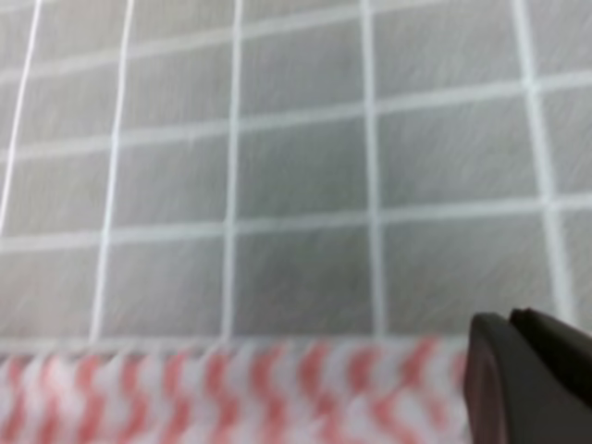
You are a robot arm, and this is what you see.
Q1. Which has more distance from the camera: pixel [542, 386] or pixel [474, 182]?
A1. pixel [474, 182]

Q2. How far off is pixel [358, 293] from whoever took this picture, in centimeters? Digits only.
A2. 16

Q3. How far is pixel [58, 296] beyond pixel [571, 263] as seen from the camera, in centimeters? Digits only.
A3. 5

Q4. Distance of pixel [277, 217] from the lens, in centimeters? Digits only.
A4. 18

Q5. depth of pixel [305, 293]
Use centimeters. Digits only.
A5. 17

Q6. how far away is pixel [358, 293] from pixel [542, 386]
Use centimeters. Digits only.
A6. 8

